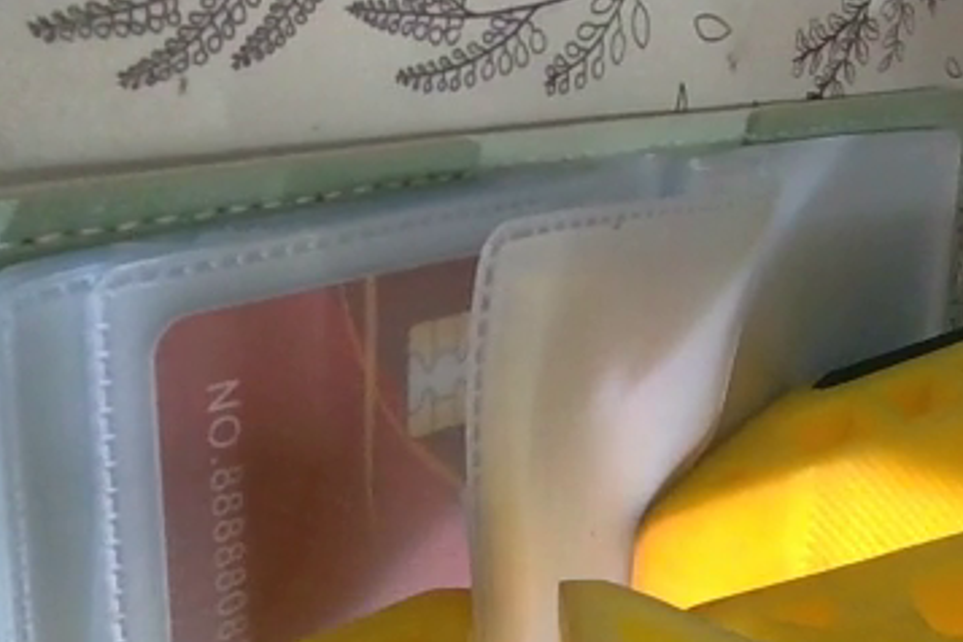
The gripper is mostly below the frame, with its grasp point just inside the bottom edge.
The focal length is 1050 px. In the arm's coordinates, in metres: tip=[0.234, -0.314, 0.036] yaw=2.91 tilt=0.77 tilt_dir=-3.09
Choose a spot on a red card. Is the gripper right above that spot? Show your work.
Red card: at (306, 441)
Going straight down, the gripper lands at: (408, 564)
Gap right in the image ≈ -0.011 m
Gap up in the image ≈ 0.017 m
Image right, in the arm's axes = (cos(yaw), sin(yaw)) = (cos(2.91), sin(2.91)) = (-0.973, 0.230)
Image up, in the arm's axes = (-sin(yaw), cos(yaw)) = (-0.230, -0.973)
Move = gap right × image right + gap up × image up = -0.011 × (-0.973, 0.230) + 0.017 × (-0.230, -0.973) = (0.007, -0.019) m
Target = tip + move = (0.234, -0.314) + (0.007, -0.019) = (0.241, -0.333) m
Length of the move = √(0.007² + (-0.019)²) = 0.02025 m
Lined up (within 0.02 m)? 0.02025 ≥ 0.02, so no
